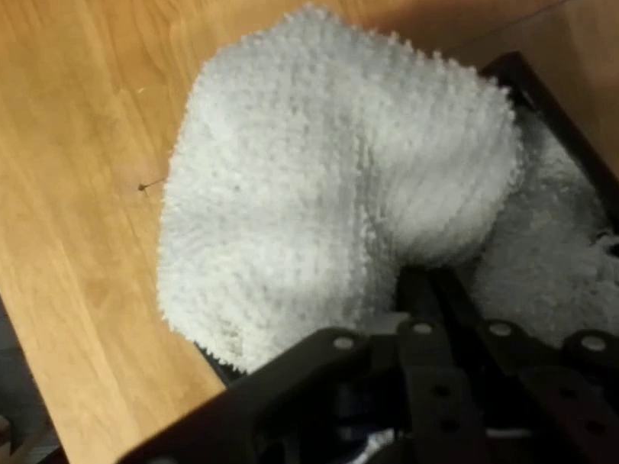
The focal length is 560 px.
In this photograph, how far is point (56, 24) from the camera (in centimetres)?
34.5

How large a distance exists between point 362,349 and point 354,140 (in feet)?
0.20

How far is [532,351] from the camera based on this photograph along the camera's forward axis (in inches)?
4.62

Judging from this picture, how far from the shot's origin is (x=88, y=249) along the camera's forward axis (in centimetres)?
37.2

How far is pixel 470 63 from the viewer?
267mm

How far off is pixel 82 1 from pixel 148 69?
0.06 m

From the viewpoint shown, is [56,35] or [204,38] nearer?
[204,38]

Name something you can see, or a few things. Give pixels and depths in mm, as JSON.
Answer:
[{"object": "towel", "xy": [296, 179], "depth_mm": 151}]

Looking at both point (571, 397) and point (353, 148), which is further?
point (353, 148)

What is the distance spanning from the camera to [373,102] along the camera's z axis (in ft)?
0.51

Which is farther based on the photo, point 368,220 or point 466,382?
point 368,220

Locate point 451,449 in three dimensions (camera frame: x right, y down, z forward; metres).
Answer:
(0.021, 0.032, 0.082)

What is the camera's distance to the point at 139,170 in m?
0.34

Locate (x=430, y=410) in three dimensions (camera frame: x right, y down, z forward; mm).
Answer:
(20, 29, 92)

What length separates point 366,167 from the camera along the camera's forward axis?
155mm

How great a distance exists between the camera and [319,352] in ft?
0.38

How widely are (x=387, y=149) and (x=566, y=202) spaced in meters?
0.07

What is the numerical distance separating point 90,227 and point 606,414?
0.34 metres
